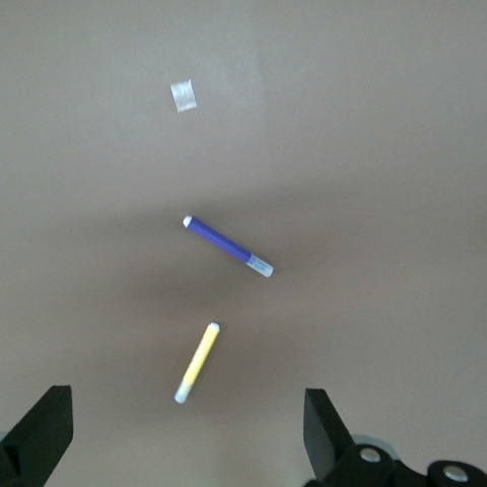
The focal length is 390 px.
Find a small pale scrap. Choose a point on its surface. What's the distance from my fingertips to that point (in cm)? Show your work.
Where the fingertips would meet: pixel (189, 396), depth: about 16.4 cm
Small pale scrap: pixel (183, 90), depth: about 46.1 cm
Forward = object depth - fingertip depth = 46.1 - 16.4 = 29.7 cm
Right of the fingertips: about -2.6 cm
Down from the fingertips: about -24.7 cm
Straight-line distance = sqrt(forward^2 + right^2 + down^2) = sqrt(29.7^2 + (-2.6)^2 + (-24.7)^2) = 38.7 cm
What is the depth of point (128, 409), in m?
0.580
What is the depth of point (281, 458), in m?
0.612
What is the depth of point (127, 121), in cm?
46.9
